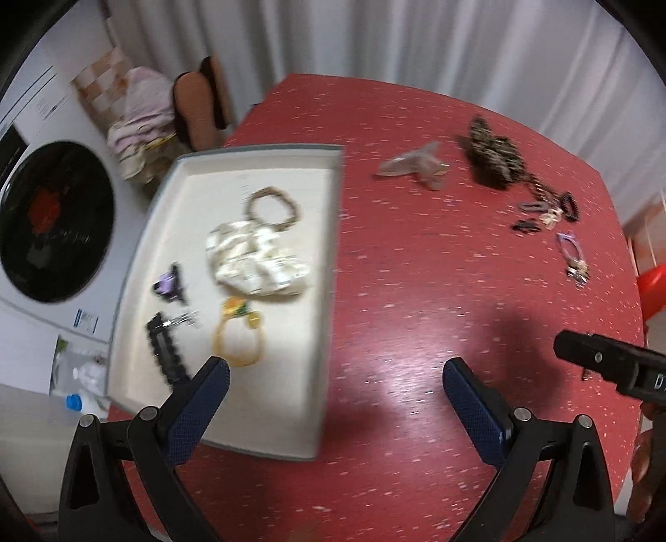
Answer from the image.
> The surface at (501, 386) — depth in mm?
188 mm.
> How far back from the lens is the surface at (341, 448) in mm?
176 mm.
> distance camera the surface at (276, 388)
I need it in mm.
191 mm.
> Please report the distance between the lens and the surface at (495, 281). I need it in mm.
225 mm.
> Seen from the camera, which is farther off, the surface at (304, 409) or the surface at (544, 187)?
The surface at (544, 187).
